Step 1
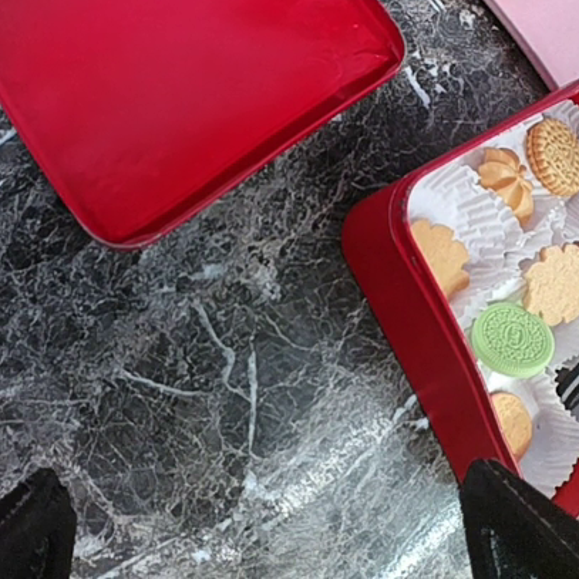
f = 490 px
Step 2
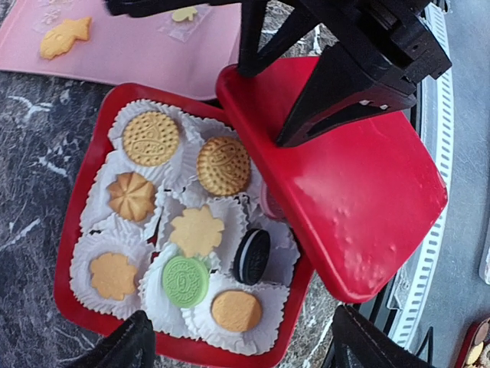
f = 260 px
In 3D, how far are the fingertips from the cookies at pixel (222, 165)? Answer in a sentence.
The straight-line distance between the gripper tips and the cookies at pixel (222, 165) is 0.131 m.
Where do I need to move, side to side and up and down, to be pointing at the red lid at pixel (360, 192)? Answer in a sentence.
In the plane at right angles to the fingers, the tool must move to align with the red lid at pixel (360, 192) by 0.077 m to the right and 0.018 m up.
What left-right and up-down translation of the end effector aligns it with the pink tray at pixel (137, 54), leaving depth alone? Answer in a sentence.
Centering the claw on the pink tray at pixel (137, 54) means moving it 0.101 m to the left and 0.113 m up.
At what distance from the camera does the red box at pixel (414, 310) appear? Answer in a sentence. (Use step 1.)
In camera coordinates, the red box at pixel (414, 310) has a depth of 0.185 m.
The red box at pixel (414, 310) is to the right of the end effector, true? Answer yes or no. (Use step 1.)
Yes.
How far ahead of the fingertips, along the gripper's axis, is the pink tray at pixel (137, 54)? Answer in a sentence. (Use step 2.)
Looking down the gripper's axis, the fingertips are behind the pink tray at pixel (137, 54) by 0.189 m.
